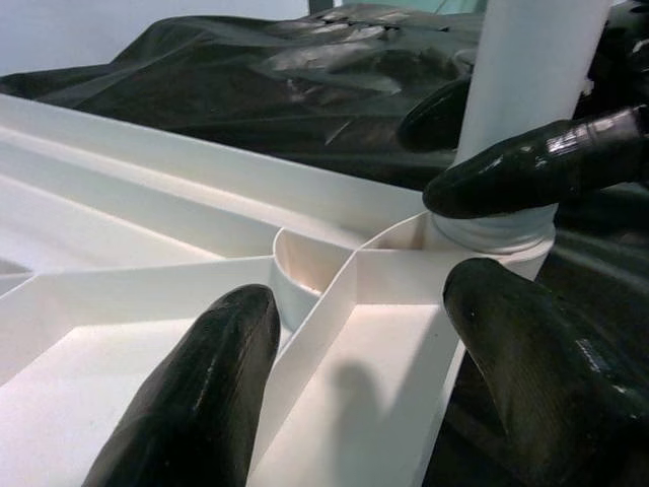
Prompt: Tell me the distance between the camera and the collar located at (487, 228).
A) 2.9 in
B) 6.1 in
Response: B

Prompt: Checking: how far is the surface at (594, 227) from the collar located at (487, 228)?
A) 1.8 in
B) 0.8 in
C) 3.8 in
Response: C

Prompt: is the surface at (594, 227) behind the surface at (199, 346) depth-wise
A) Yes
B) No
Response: A

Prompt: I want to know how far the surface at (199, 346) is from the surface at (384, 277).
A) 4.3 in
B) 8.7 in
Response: A

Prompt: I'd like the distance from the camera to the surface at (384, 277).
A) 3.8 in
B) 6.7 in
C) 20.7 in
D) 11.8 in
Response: B

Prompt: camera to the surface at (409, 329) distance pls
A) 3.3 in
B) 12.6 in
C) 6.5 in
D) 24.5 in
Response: C

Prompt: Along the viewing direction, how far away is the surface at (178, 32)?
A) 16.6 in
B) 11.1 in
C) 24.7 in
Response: A

